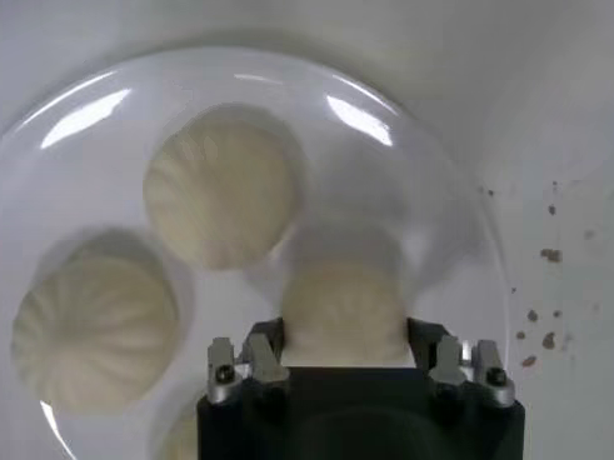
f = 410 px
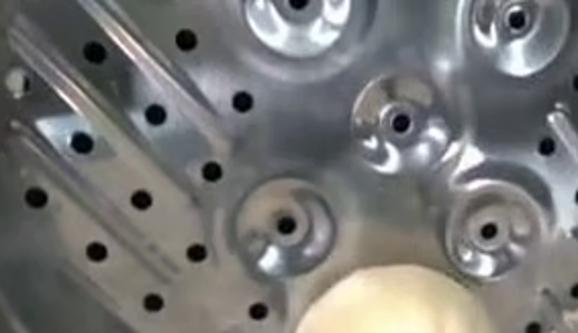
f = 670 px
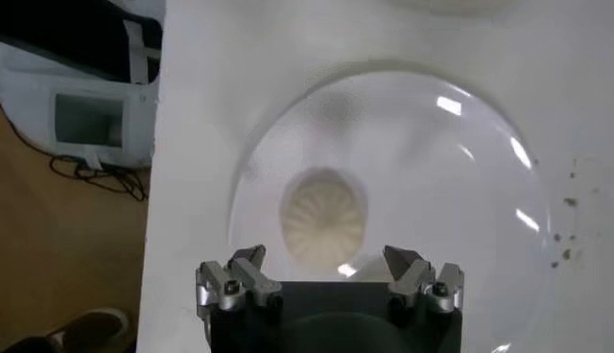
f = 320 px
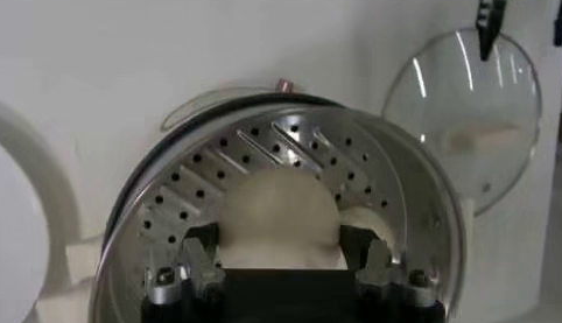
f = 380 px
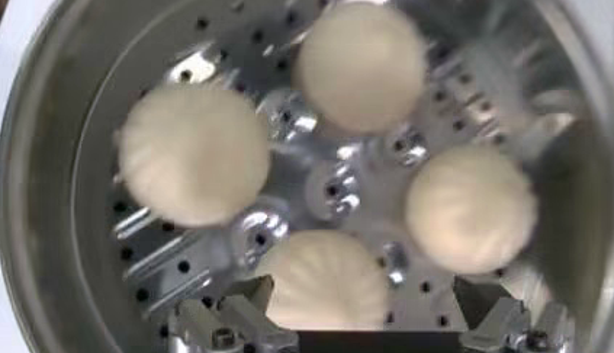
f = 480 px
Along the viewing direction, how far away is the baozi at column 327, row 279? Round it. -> about 23 centimetres
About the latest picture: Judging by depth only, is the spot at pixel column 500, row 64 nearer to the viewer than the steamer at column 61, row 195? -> no
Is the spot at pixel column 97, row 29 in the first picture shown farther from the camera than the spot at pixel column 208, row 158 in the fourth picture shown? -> no
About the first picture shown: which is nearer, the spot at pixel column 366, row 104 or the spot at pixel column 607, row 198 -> the spot at pixel column 366, row 104
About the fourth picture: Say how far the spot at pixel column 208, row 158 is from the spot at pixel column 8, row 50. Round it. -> about 25 centimetres
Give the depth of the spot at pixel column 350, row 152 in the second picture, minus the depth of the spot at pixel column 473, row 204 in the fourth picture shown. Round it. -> -39 centimetres
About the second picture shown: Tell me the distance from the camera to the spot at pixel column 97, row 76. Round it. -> about 21 centimetres
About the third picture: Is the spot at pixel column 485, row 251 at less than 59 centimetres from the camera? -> yes
